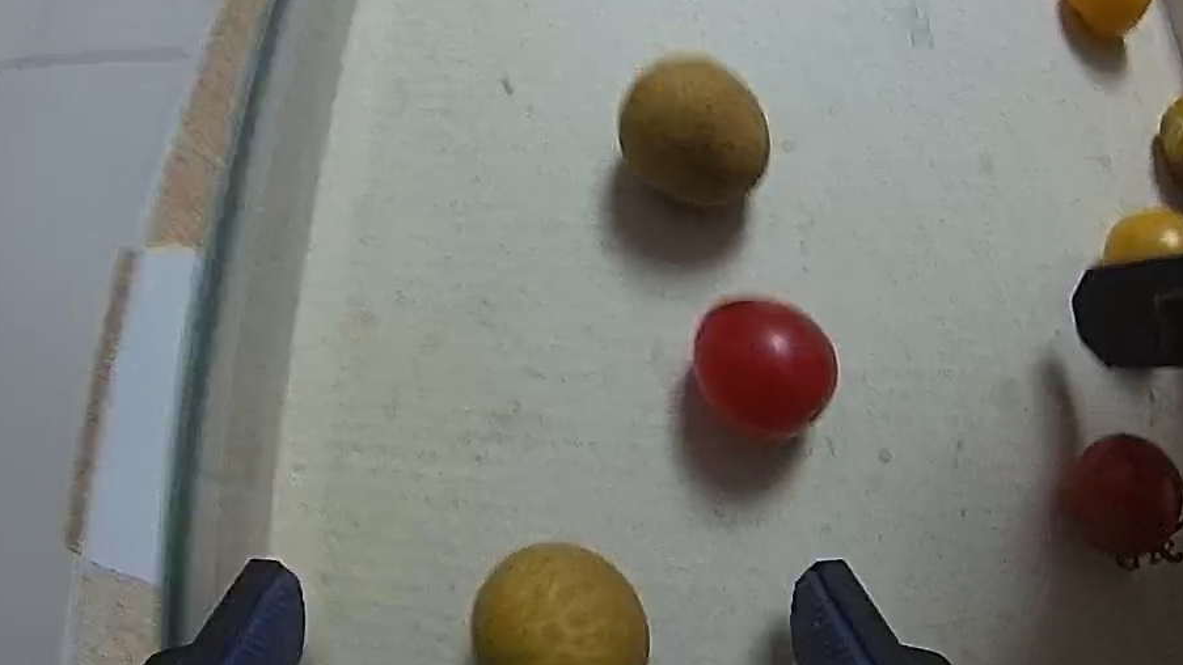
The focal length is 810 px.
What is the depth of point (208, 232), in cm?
11.6
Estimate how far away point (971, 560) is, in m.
0.13
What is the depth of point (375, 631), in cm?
13.3
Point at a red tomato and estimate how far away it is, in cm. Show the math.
Location: (760, 358)
Edges: (709, 312), (814, 418)
Apparent size = √((814 − 709)² + (418 − 312)²) = 149 px
True size ≈ 2.3 cm
Depth = focal length × true size / apparent size = 810 × 2.3 / 149 = 12.5 cm
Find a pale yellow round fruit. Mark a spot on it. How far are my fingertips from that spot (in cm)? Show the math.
Where the fingertips would meet: at (545, 567), depth ≈ 13.1 cm
Pale yellow round fruit: at (556, 618), depth ≈ 10.9 cm
Ahead = object depth − fingertip depth = 10.9 − 13.1 = -2.2 cm
Right of the fingertips ≈ 0.2 cm
Down from the fingertips ≈ 0.2 cm
Distance = √(ahead² + right² + down²) = √((-2.2)² + 0.2² + 0.2²) = 2.2 cm
